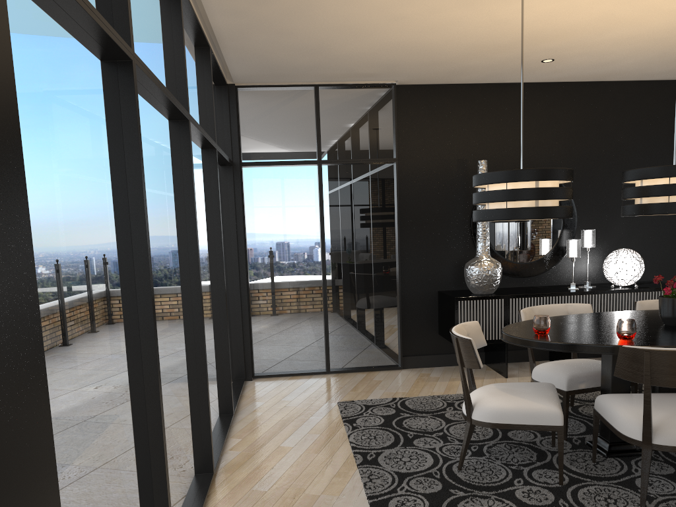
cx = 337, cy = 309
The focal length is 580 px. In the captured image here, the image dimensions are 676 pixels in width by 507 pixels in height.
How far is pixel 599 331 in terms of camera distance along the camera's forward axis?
3.33 metres

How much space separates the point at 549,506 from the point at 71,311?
7.86ft

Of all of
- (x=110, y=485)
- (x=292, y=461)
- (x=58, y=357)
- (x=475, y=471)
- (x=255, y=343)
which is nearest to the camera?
(x=58, y=357)

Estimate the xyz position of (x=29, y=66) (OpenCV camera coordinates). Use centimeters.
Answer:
(-71, -56, 134)

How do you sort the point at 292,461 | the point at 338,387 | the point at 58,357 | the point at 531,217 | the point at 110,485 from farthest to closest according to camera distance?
1. the point at 338,387
2. the point at 292,461
3. the point at 531,217
4. the point at 110,485
5. the point at 58,357

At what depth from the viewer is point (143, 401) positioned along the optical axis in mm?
2166

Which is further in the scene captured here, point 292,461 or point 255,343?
point 255,343

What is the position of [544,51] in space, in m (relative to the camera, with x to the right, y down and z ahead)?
(1.64, -2.04, 4.61)

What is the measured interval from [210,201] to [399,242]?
2104mm

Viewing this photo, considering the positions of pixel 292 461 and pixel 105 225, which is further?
pixel 292 461

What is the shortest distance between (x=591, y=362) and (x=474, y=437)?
37.8 inches

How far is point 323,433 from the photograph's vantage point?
13.3ft

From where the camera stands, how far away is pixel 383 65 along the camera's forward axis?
4.83m

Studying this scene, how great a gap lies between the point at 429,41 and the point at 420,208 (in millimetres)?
1705

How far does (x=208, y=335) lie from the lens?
3799mm

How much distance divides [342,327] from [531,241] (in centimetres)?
205

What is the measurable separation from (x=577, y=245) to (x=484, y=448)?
2734 millimetres

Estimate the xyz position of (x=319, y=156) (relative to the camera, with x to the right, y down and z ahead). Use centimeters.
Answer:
(-17, -142, 544)

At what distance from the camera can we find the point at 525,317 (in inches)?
159

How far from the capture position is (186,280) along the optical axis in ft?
10.2

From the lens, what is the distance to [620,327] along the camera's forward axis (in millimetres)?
3056

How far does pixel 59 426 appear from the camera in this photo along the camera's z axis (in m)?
1.41
